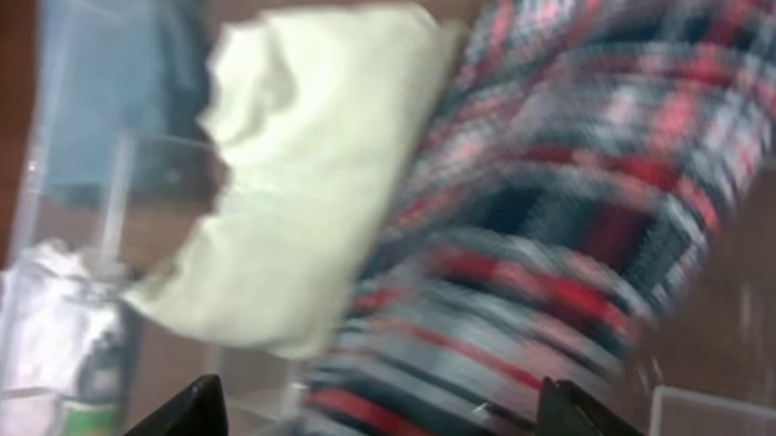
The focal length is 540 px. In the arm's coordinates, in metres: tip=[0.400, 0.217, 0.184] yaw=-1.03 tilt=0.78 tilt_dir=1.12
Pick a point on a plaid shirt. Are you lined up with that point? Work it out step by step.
Plaid shirt: pixel (526, 317)
Where the gripper would land if lowered vertically: (584, 346)
Gap right in the picture ≈ 0.008 m (measured parallel to the ground, though from here the point appears left of the landing spot)
Gap up in the picture ≈ 0.014 m
Picture right, in the arm's axes = (cos(yaw), sin(yaw)) = (cos(-1.03), sin(-1.03)) = (0.515, -0.857)
Picture up, in the arm's axes = (-sin(yaw), cos(yaw)) = (0.857, 0.515)
Move = gap right × picture right + gap up × picture up = 0.008 × (0.515, -0.857) + 0.014 × (0.857, 0.515) = (0.016, 0.000) m
New position = tip + move = (0.400, 0.217) + (0.016, 0.000) = (0.416, 0.217) m
Length of the move = √(0.016² + 0.000²) = 0.016 m
Lined up (within 0.02 m)? 0.016 < 0.02, so yes
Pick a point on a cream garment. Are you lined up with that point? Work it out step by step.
Cream garment: pixel (330, 73)
Where the gripper would land if lowered vertically: (584, 346)
Gap right in the picture ≈ -0.096 m
Gap up in the picture ≈ 0.129 m
Picture right, in the arm's axes = (cos(yaw), sin(yaw)) = (cos(-1.03), sin(-1.03)) = (0.515, -0.857)
Picture up, in the arm's axes = (-sin(yaw), cos(yaw)) = (0.857, 0.515)
Move = gap right × picture right + gap up × picture up = -0.096 × (0.515, -0.857) + 0.129 × (0.857, 0.515) = (0.061, 0.149) m
New position = tip + move = (0.400, 0.217) + (0.061, 0.149) = (0.461, 0.366) m
Length of the move = √(0.061² + 0.149²) = 0.161 m
Lined up (within 0.02 m)? 0.161 ≥ 0.02, so no
